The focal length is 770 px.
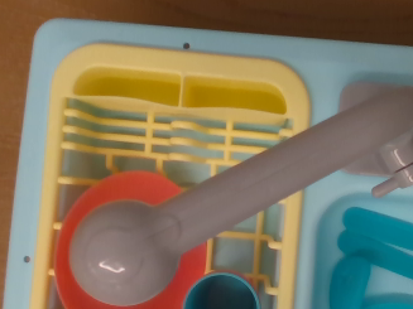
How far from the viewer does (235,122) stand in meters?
0.455

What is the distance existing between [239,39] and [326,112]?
0.063 metres

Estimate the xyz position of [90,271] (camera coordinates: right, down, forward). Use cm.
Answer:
(-3.4, 3.4, 22.9)

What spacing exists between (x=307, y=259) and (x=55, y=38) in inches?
7.38

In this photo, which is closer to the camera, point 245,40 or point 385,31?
point 245,40

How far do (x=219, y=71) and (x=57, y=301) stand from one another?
0.153 meters

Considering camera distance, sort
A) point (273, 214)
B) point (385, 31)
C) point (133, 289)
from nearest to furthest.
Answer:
point (133, 289) < point (273, 214) < point (385, 31)

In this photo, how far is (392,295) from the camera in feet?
1.535

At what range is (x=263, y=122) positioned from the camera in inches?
17.29

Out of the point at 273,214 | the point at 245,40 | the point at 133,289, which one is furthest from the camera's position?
the point at 273,214

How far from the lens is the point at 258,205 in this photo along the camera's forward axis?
245mm

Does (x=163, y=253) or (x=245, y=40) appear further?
(x=245, y=40)

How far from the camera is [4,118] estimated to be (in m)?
0.550

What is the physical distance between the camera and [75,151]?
44.5 centimetres

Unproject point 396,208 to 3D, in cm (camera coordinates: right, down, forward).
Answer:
(11.7, 3.3, 46.6)

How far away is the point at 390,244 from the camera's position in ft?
1.534

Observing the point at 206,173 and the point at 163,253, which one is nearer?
the point at 163,253

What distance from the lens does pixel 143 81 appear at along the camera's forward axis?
44.6 centimetres

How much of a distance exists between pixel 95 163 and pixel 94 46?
7.0cm

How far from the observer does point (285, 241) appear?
0.410 meters

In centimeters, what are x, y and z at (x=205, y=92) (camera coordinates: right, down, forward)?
(-0.1, -3.5, 44.3)

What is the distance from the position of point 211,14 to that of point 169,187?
14.0 centimetres

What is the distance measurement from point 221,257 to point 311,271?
7.9 cm
